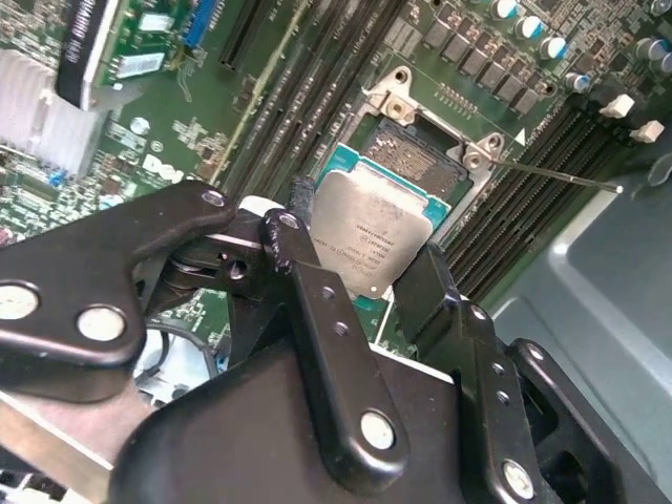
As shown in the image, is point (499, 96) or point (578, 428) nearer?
point (578, 428)

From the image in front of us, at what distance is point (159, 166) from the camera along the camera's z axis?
0.685 ft

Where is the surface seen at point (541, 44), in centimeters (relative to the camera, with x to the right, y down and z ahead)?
(9.2, -9.2, 18.4)

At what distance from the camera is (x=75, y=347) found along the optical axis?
5.4 centimetres

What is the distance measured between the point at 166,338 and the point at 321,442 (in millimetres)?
230

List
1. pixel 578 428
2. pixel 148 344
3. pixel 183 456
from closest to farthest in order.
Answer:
1. pixel 183 456
2. pixel 578 428
3. pixel 148 344

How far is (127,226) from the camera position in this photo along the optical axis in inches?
3.11

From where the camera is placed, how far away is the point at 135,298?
67mm

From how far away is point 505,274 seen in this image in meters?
0.239

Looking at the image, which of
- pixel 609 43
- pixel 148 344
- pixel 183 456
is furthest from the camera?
pixel 148 344

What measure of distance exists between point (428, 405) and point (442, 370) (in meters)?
0.024

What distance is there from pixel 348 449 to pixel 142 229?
56mm

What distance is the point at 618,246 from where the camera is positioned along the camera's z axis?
197 millimetres

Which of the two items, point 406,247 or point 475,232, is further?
point 475,232

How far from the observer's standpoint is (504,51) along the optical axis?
0.609ft

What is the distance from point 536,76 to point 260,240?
0.529ft

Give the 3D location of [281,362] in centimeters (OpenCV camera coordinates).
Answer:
(-0.9, 2.0, 7.2)

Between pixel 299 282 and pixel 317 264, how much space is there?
1.7 cm

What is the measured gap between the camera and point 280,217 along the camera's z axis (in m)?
0.112

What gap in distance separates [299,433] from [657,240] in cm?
19.2

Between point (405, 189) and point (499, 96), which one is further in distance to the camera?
point (499, 96)

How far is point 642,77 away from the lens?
192mm

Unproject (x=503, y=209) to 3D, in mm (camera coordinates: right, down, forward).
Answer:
(89, -21, 219)
